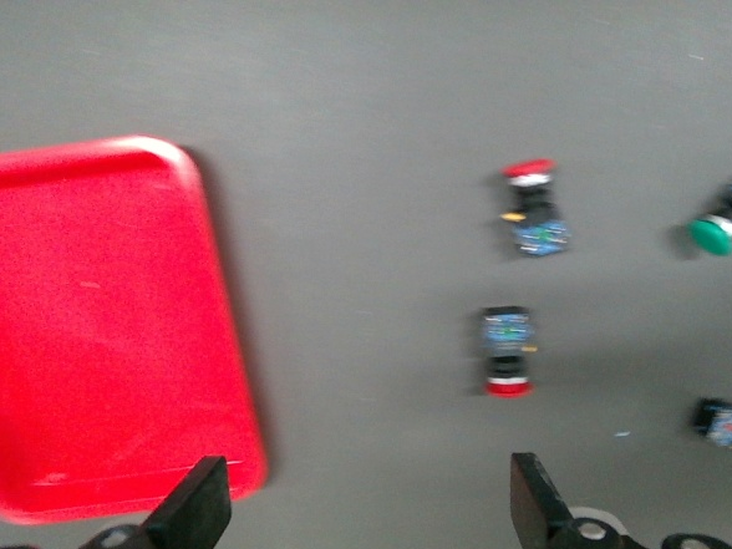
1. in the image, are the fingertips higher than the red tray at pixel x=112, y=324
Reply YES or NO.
NO.
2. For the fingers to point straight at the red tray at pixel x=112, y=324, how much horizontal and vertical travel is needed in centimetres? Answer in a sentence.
Move 25.7 cm to the left and 1.9 cm up to align with the red tray.
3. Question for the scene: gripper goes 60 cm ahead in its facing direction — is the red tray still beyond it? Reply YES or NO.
NO
